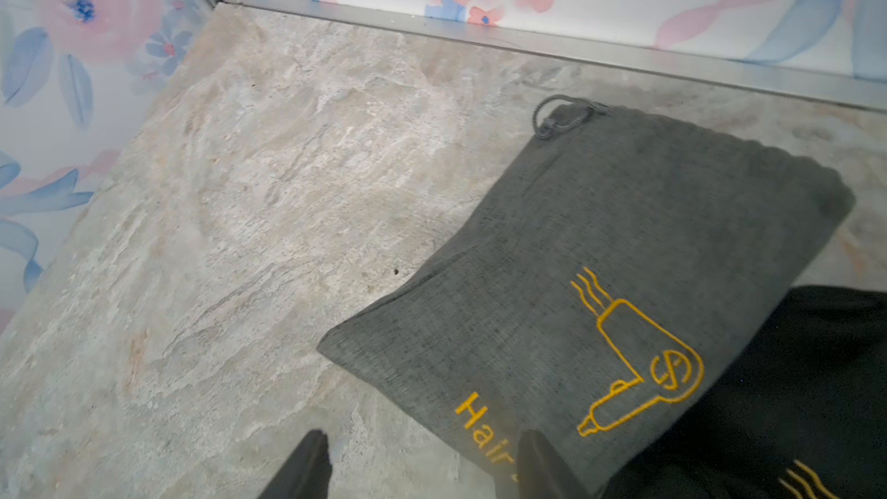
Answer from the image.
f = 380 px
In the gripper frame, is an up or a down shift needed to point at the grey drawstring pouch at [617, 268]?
Down.
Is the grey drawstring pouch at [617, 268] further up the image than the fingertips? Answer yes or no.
Yes.
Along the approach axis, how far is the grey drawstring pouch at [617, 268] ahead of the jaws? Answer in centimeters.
11.4 cm.
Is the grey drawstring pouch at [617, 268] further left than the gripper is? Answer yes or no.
no
